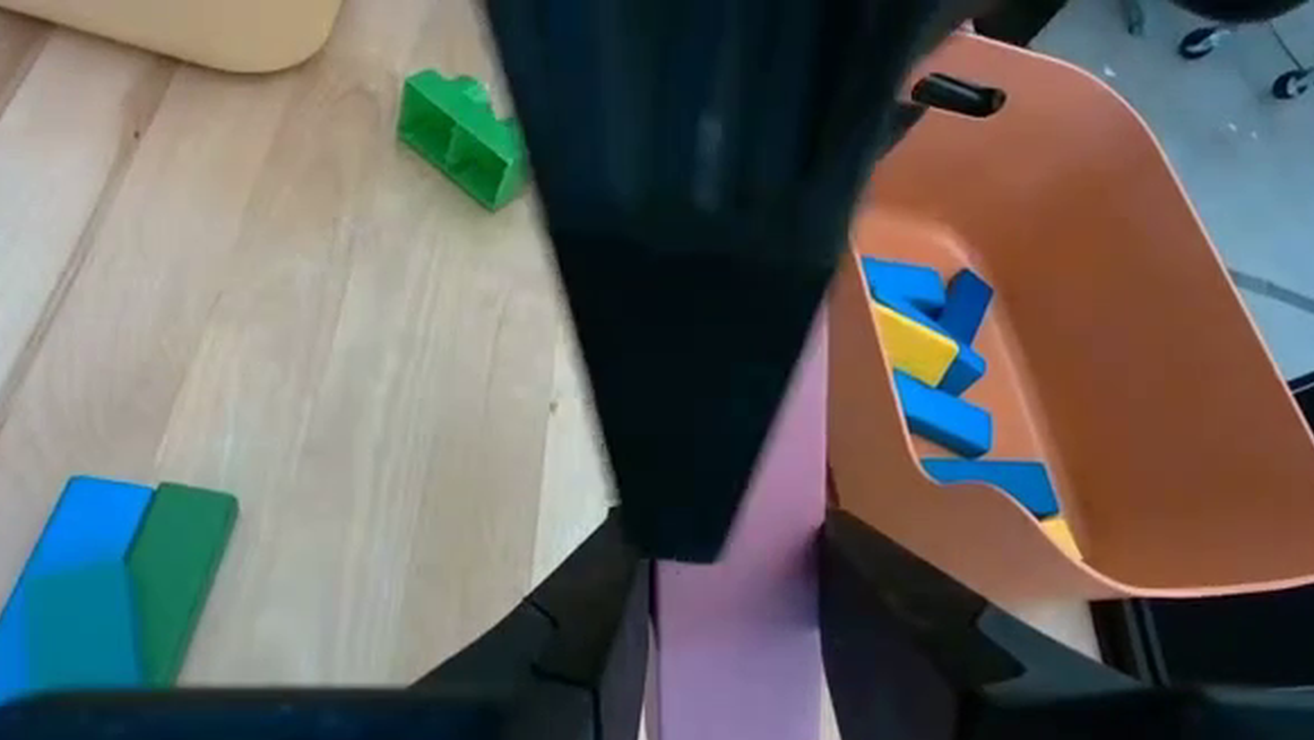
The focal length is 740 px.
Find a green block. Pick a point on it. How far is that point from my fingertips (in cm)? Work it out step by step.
Where the fingertips would meet: pixel (734, 535), depth ≈ 10.9 cm
Green block: pixel (188, 521), depth ≈ 24.3 cm
Forward = object depth - fingertip depth = 24.3 - 10.9 = 13.4 cm
Right of the fingertips ≈ -16.9 cm
Down from the fingertips ≈ 1.9 cm
Straight-line distance = sqrt(forward^2 + right^2 + down^2) = sqrt(13.4^2 + (-16.9)^2 + 1.9^2) = 21.7 cm
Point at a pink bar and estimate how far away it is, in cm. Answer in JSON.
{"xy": [736, 668], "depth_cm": 10.4}
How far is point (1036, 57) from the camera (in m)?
0.377
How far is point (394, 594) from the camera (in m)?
0.270
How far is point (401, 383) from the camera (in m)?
0.305
